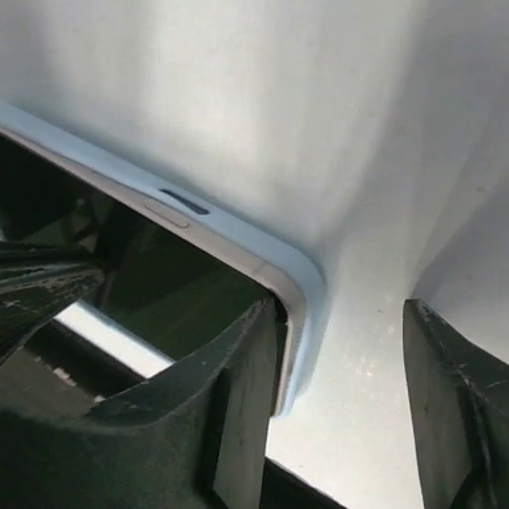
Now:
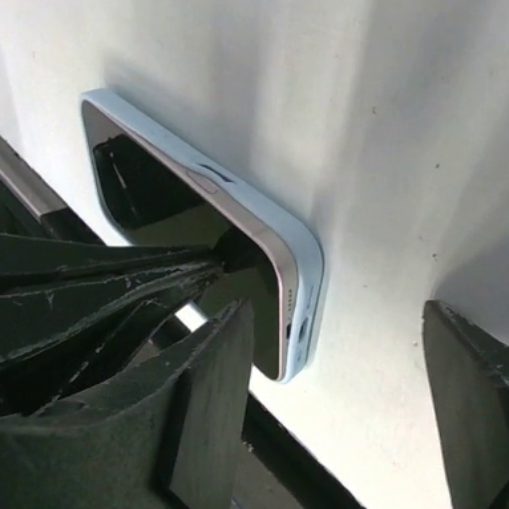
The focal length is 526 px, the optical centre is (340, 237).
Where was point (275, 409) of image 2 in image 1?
hidden
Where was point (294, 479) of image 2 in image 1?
[275, 507]
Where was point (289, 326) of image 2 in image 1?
[292, 363]
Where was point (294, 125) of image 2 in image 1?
[290, 146]
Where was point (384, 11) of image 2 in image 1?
[423, 23]
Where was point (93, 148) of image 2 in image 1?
out of view
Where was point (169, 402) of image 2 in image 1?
on the gripper
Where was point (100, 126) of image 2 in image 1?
[2, 150]
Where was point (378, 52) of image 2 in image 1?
[412, 68]
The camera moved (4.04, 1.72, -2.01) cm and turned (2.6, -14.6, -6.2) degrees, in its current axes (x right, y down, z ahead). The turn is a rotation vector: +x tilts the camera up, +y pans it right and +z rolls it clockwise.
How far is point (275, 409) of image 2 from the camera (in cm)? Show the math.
In image 1: hidden, so can't triangulate
Depth by eye ≈ 24.5 cm
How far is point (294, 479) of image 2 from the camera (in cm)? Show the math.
In image 1: (275, 507)
Lens distortion: too large to triangulate
Depth by eye ≈ 26.4 cm
